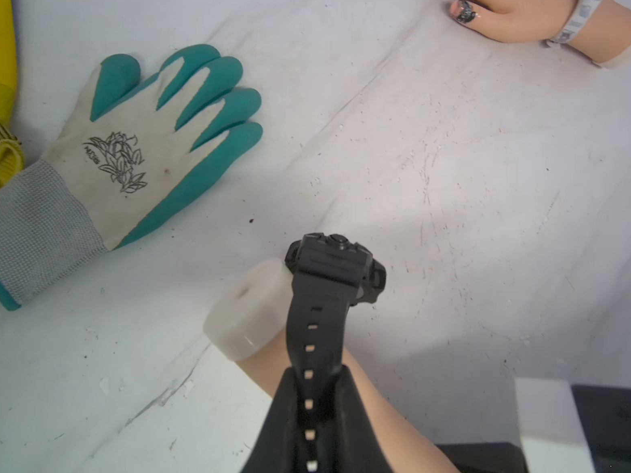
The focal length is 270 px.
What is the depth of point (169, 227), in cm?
21.4
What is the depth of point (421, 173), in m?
0.26
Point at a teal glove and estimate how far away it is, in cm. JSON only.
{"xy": [153, 137], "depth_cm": 20.4}
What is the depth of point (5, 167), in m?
0.19
